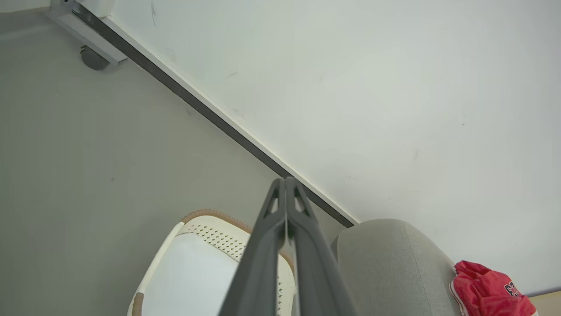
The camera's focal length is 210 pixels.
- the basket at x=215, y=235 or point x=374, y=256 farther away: point x=374, y=256
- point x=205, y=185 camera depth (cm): 62
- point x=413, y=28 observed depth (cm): 52
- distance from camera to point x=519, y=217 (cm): 83
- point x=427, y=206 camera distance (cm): 88
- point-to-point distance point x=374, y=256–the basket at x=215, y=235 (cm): 44
